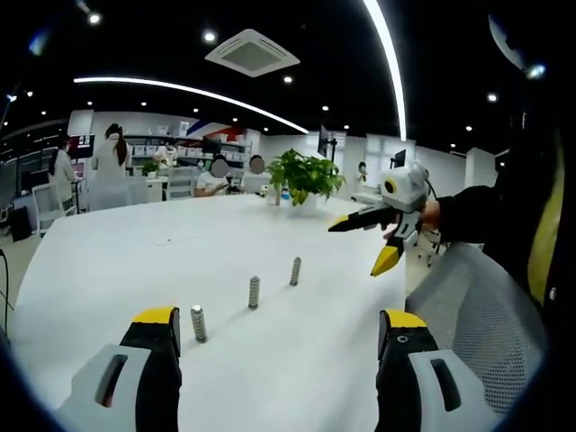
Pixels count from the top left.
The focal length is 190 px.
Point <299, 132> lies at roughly 5.66 m from the camera.
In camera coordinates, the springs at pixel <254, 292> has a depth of 0.27 m.
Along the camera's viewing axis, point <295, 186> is 0.89 m out.
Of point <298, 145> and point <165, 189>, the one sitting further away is point <298, 145>.
